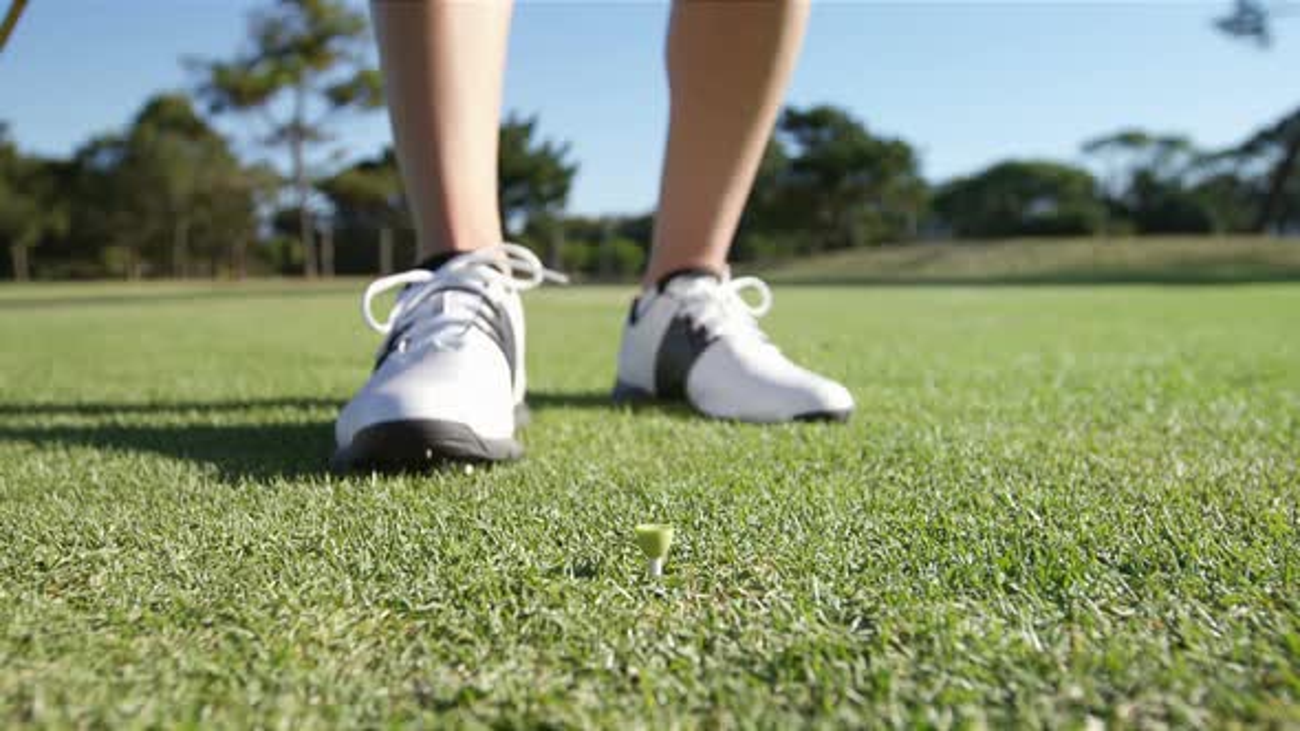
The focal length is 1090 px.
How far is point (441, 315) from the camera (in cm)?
61.5
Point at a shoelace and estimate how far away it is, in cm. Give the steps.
Position in the image: (455, 274)
Opposite edges: (362, 302), (540, 260)
Size in the image = √((540 − 362)² + (302 − 260)²) = 183 px
Real size ≈ 11.2 cm
Depth = focal length × real size ÷ size in the image = 1090 × 11.2 ÷ 183 = 66.7 cm
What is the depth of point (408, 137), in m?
0.632
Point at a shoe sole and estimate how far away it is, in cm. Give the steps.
Position in the image: (648, 397)
Opposite edges: (611, 395), (847, 419)
Size in the image = √((847 − 611)² + (419 − 395)²) = 237 px
Real size ≈ 17.4 cm
Depth = focal length × real size ÷ size in the image = 1090 × 17.4 ÷ 237 = 80.0 cm
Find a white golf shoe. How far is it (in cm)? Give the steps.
Position in the image: (719, 355)
Opposite edges: (629, 315), (851, 412)
Size in the image = √((851 − 629)² + (412 − 315)²) = 242 px
Real size ≈ 16.4 cm
Depth = focal length × real size ÷ size in the image = 1090 × 16.4 ÷ 242 = 73.9 cm
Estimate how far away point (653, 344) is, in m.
0.768
